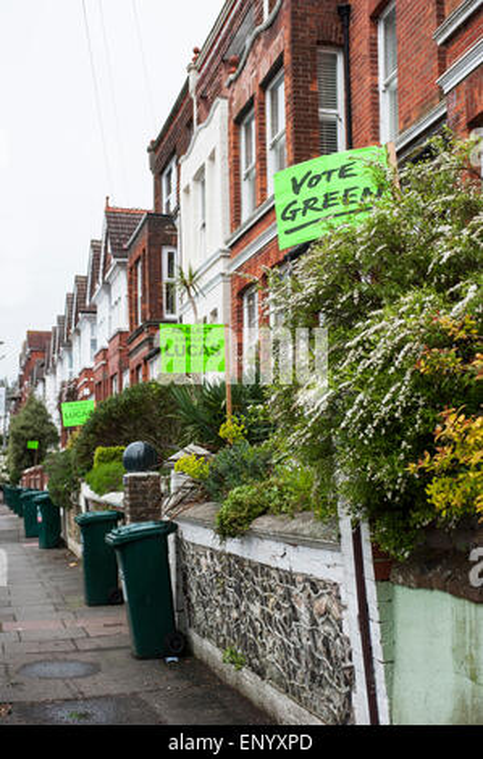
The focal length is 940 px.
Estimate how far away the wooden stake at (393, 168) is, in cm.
613.7
